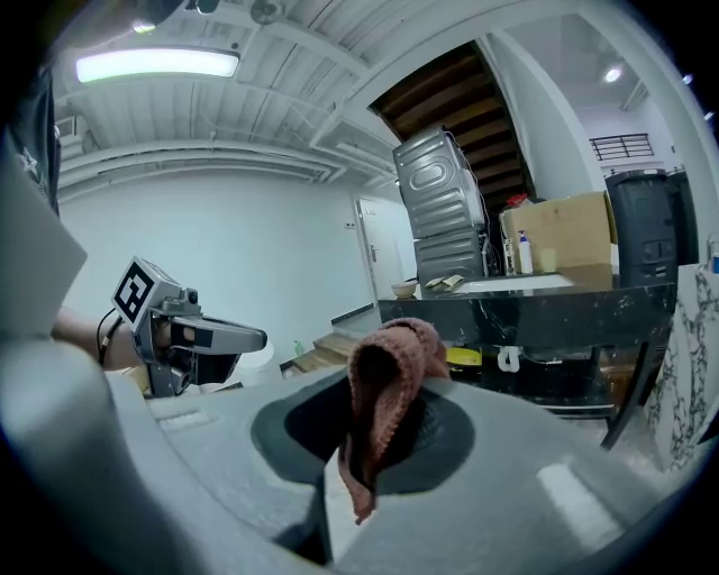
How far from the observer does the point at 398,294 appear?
2.278 ft

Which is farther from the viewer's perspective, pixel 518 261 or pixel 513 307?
pixel 518 261

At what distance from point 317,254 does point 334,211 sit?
0.819 meters

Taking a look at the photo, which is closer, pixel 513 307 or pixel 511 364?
pixel 513 307

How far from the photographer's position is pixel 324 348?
199.4 centimetres

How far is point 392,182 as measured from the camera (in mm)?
3473

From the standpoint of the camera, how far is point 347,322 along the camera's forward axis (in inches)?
97.51

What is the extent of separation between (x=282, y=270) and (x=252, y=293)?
475 millimetres

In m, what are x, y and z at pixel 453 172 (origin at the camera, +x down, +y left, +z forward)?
(-0.803, -0.646, 1.012)

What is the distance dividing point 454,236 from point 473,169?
5.547 feet

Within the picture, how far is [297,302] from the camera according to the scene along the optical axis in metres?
2.138

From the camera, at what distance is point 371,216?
10.318 feet

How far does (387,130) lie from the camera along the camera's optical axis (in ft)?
5.640

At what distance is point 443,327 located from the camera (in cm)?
54.5

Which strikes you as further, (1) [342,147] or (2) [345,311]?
(2) [345,311]

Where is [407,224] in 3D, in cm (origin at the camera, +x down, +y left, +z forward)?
(-148.0, -108.2, 399.7)

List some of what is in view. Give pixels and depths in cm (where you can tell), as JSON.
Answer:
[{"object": "bowl", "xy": [404, 290], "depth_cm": 66.8}, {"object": "cloth", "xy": [387, 388]}]

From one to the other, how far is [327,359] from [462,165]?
2248 millimetres
